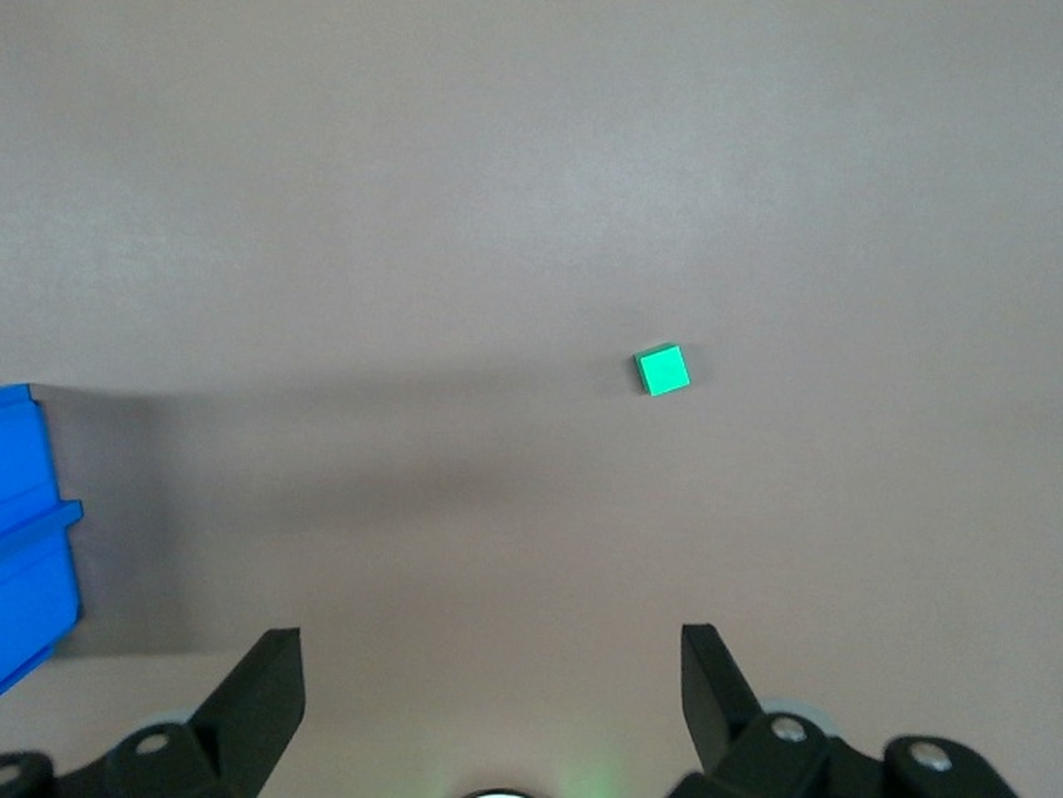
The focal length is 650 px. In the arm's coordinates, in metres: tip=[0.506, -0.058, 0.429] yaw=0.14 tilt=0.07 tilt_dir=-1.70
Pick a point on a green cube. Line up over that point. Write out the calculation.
Green cube: at (661, 366)
Spot straight below the gripper: (528, 377)
Offset right in the picture ≈ 0.117 m
Offset up in the picture ≈ 0.014 m
Picture right, in the arm's axes = (cos(yaw), sin(yaw)) = (cos(0.14), sin(0.14)) = (0.990, 0.140)
Picture up, in the arm's axes = (-sin(yaw), cos(yaw)) = (-0.140, 0.990)
Move = offset right · picture right + offset up · picture up = 0.117 · (0.990, 0.140) + 0.014 · (-0.140, 0.990) = (0.114, 0.030) m
New position = tip + move = (0.506, -0.058) + (0.114, 0.030) = (0.620, -0.028) m
Length of the move = √(0.114² + 0.030²) = 0.118 m
Lined up already (within 0.02 m)? 0.118 ≥ 0.02, so no
